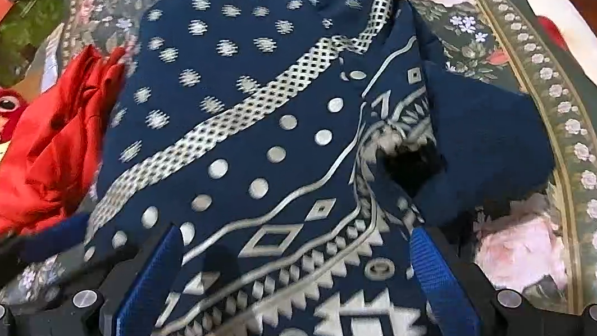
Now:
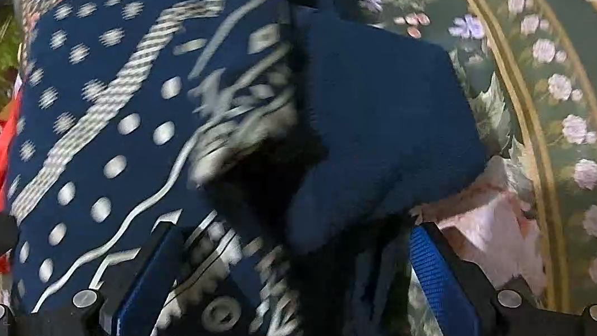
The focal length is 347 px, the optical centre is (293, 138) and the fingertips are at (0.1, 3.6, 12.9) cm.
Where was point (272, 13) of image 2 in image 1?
[415, 60]
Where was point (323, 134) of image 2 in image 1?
[443, 153]
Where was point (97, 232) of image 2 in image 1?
[251, 206]
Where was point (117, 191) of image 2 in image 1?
[275, 175]
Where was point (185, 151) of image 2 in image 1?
[344, 153]
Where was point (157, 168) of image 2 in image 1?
[317, 163]
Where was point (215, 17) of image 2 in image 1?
[362, 55]
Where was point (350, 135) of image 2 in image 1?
[466, 155]
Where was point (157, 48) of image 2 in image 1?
[316, 68]
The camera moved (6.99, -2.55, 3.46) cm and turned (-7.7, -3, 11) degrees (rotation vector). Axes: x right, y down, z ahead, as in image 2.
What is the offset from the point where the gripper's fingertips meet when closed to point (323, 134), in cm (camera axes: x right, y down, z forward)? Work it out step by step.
Match in image 1: (443, 153)
Lens distortion: too large to triangulate
Depth by eye ≈ 11.6 cm
Right of the camera = (x − centre x) × depth ÷ focal length = (323 − 293) × 11.6 ÷ 347 = 1.0 cm
Down from the camera = (y − centre y) × depth ÷ focal length = (134 − 138) × 11.6 ÷ 347 = -0.1 cm
Offset = (right, down, depth) − fingertips = (1.0, -0.1, 11.6) − (0.1, 3.6, 12.9) = (0.9, -3.7, -1.3) cm
Is that point where the fingertips would close? no
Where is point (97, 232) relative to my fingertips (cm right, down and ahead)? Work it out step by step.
Match in image 1: (251, 206)
Lens distortion: too large to triangulate
Depth by eye ≈ 11.6 cm
Right of the camera ≈ -7.6 cm
Down from the camera ≈ 3.6 cm
Offset = (right, down, depth) − fingertips = (-7.6, 3.6, 11.6) − (0.1, 3.6, 12.9) = (-7.7, 0.0, -1.3) cm
Is that point where the fingertips would close? no
